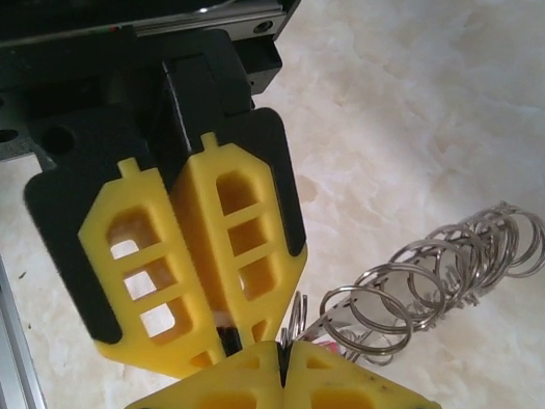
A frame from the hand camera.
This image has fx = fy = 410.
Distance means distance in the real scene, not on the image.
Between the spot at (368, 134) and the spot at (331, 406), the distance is 256 millimetres.
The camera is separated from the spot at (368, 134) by 303 millimetres.
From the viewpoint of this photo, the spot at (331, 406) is 70 millimetres away.
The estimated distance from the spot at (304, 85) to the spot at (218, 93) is 254 millimetres.
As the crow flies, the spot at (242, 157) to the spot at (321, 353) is 49 millimetres.
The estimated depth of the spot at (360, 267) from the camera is 274 millimetres.
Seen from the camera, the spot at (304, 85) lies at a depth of 339 millimetres.
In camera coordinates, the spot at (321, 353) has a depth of 82 millimetres.
